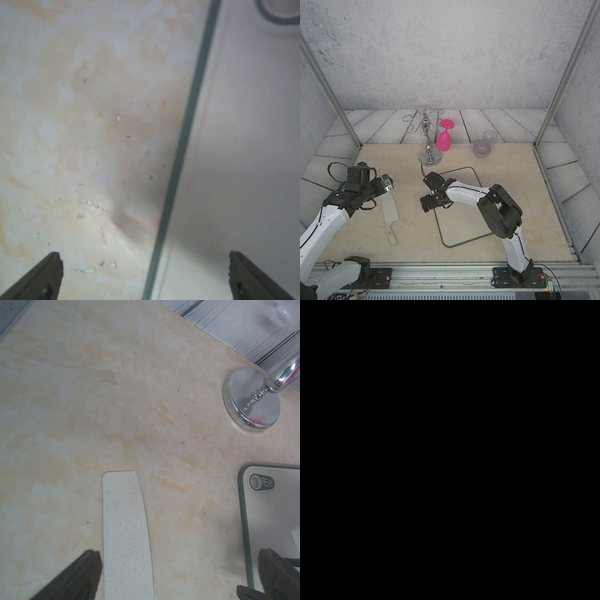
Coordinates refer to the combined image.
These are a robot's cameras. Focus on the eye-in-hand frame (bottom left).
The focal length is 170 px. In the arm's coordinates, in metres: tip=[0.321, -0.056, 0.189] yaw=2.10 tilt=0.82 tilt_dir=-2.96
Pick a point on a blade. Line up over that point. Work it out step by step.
Blade: at (125, 534)
Going straight down, the gripper lands at: (130, 522)
Offset right in the picture ≈ -0.007 m
Offset up in the picture ≈ -0.016 m
Picture right, in the arm's axes = (cos(yaw), sin(yaw)) = (cos(2.10), sin(2.10)) = (-0.505, 0.863)
Picture up, in the arm's axes = (-sin(yaw), cos(yaw)) = (-0.863, -0.505)
Move = offset right × picture right + offset up × picture up = -0.007 × (-0.505, 0.863) + (-0.016) × (-0.863, -0.505) = (0.017, 0.002) m
Goal = tip + move = (0.321, -0.056) + (0.017, 0.002) = (0.338, -0.054) m
Distance to move = √(0.017² + 0.002²) = 0.017 m
Lined up to begin with (within 0.02 m)? 0.017 < 0.02, so yes
